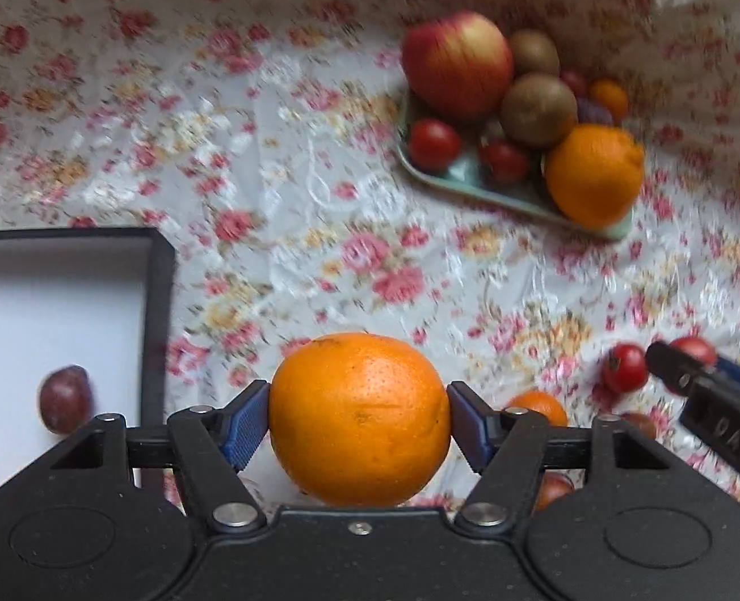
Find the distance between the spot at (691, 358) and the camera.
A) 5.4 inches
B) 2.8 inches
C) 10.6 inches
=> A) 5.4 inches
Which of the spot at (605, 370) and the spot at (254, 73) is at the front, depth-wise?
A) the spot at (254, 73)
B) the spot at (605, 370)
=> B) the spot at (605, 370)
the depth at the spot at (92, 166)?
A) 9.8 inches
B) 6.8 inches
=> A) 9.8 inches
